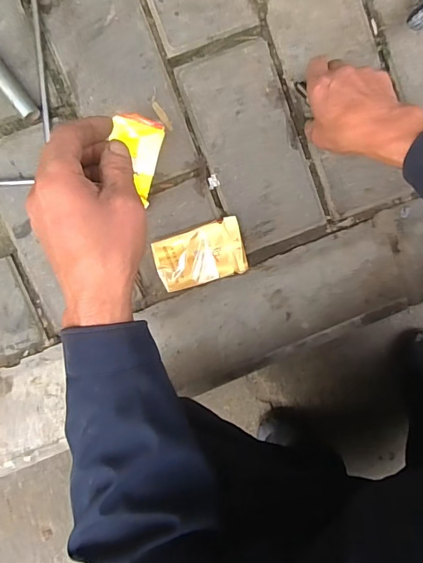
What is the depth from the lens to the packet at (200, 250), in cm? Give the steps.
Opposite edges: (155, 268), (243, 243)
Actual span across the line of sight ≈ 11.1 cm
Span in pixels = sqrt((243 - 155)^2 + (268 - 243)^2) = 91 px
Focal length ≈ 420 px
Distance from the camera = focal length * actual span / span in pixels = 420 * 11.1 / 91 = 51.2 cm
